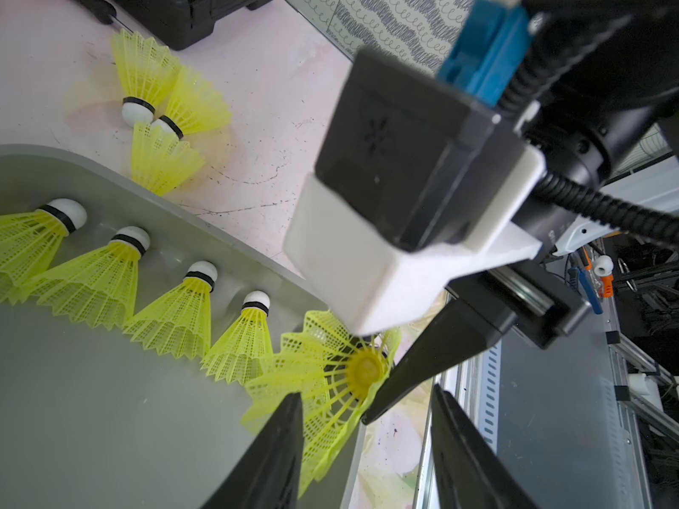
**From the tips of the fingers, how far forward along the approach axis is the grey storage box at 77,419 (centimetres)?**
7

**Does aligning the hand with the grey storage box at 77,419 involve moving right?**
no

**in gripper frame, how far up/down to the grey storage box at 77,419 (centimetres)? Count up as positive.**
-12

